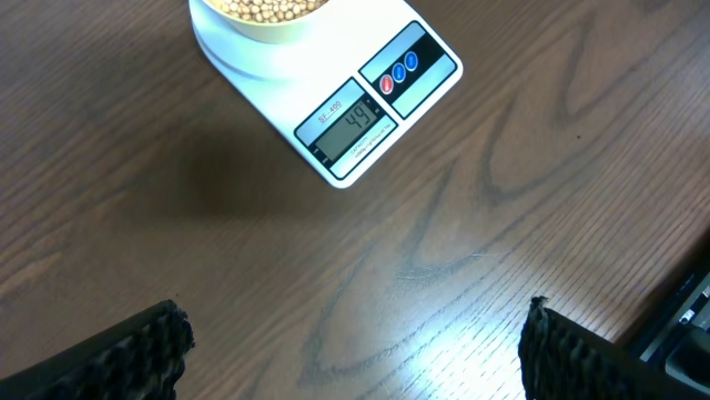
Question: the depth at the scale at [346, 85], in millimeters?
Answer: 292 mm

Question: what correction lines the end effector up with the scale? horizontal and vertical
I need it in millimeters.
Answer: Left by 9 mm and up by 28 mm

